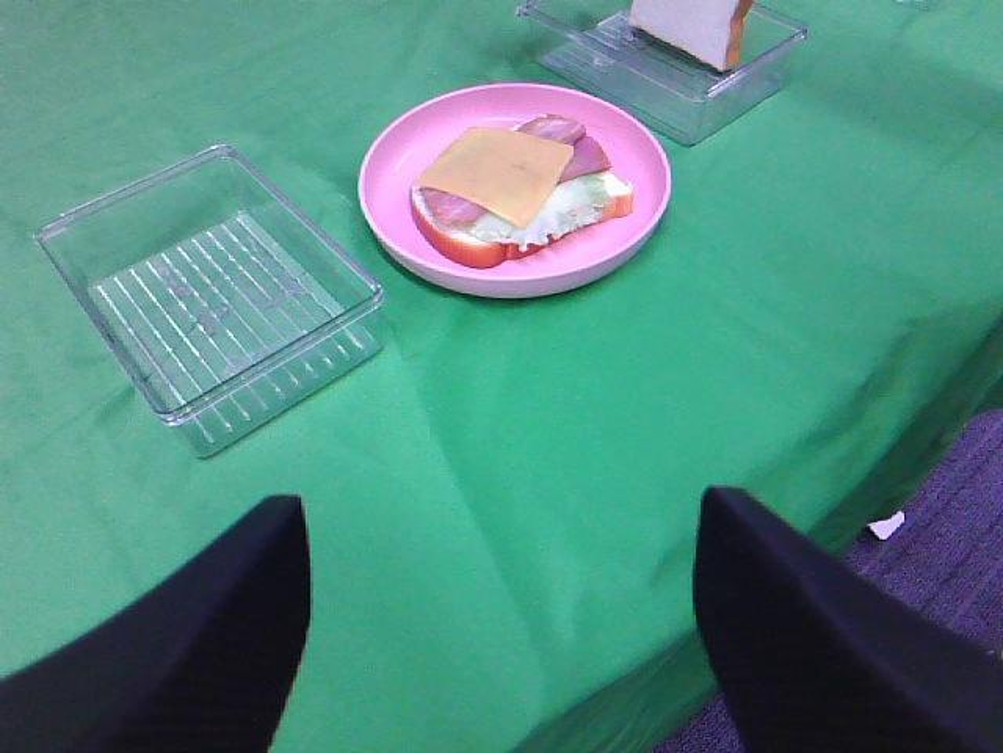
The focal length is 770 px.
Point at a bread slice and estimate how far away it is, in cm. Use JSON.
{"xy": [597, 196], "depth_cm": 51.4}
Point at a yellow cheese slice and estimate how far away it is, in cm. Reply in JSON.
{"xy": [506, 171], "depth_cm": 52.1}
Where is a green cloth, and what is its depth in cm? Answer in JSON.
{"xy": [503, 477], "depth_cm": 40.7}
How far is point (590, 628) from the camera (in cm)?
35.8
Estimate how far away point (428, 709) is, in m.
0.336
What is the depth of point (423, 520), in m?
0.393
